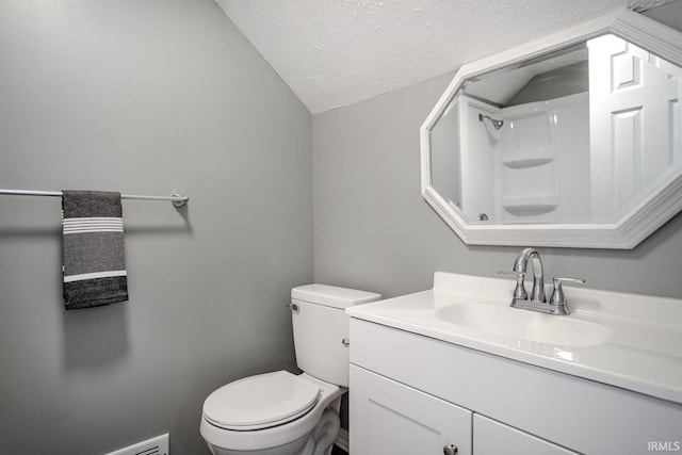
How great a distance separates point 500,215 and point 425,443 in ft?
2.53

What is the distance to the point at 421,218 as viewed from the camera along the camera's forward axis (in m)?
1.41

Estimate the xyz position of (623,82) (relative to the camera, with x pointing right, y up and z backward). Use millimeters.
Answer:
(799, 409, -958)

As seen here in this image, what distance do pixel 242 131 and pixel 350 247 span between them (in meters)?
0.76

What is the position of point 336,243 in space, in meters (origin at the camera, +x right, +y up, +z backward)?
(-0.03, -0.08, -1.78)

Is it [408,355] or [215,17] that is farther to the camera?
[215,17]

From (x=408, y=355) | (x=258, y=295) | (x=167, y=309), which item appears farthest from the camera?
(x=258, y=295)

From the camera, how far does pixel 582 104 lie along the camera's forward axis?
1031 mm

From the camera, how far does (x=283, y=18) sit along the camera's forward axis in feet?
4.75

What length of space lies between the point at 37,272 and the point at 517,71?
174 centimetres

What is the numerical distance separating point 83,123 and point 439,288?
1437 mm

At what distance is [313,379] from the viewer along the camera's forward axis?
153cm

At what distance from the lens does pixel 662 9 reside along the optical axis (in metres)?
0.90

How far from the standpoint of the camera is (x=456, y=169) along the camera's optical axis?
1.32 metres

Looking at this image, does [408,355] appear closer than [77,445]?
Yes

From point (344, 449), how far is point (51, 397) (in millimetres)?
1231

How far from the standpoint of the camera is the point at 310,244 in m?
1.89

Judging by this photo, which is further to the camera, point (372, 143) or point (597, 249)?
point (372, 143)

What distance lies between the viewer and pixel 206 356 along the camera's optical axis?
147 centimetres

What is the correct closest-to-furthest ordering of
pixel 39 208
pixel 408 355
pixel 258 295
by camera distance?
pixel 408 355
pixel 39 208
pixel 258 295

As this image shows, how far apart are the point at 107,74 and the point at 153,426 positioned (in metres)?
1.35

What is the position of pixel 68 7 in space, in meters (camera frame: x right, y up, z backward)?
(-0.94, 0.76, -1.17)

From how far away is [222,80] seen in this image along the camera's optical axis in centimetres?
154
